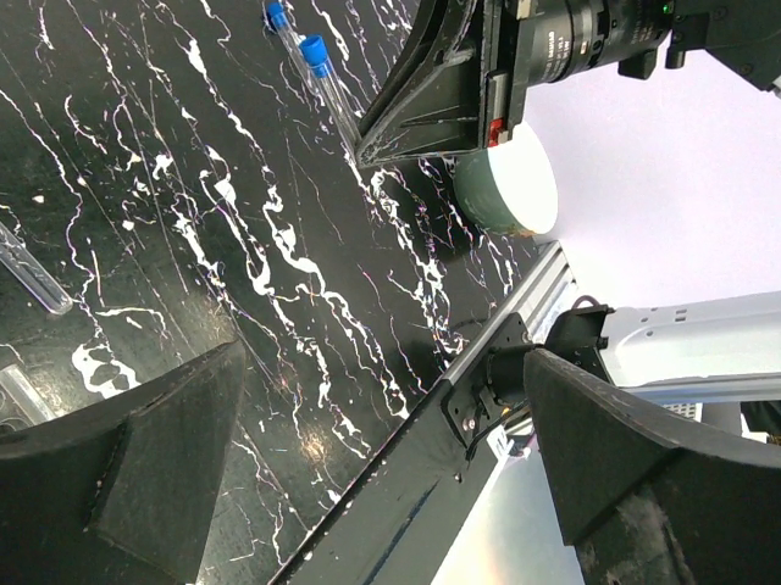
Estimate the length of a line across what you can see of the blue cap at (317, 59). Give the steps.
Real span ≈ 2.0 cm
Opposite edges: (309, 37), (324, 75)
Apparent span = √((324 − 309)² + (75 − 37)²) = 41 px
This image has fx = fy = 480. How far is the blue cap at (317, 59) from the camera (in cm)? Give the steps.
Depth = focal length × real span ÷ apparent span = 480 × 2.0 ÷ 41 = 23.4 cm
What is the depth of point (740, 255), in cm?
64.3
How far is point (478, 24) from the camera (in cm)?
24.7
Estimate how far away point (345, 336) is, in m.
0.419
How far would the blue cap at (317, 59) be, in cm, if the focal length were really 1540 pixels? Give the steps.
Depth = focal length × real span ÷ apparent span = 1540 × 2.0 ÷ 41 = 75.1 cm
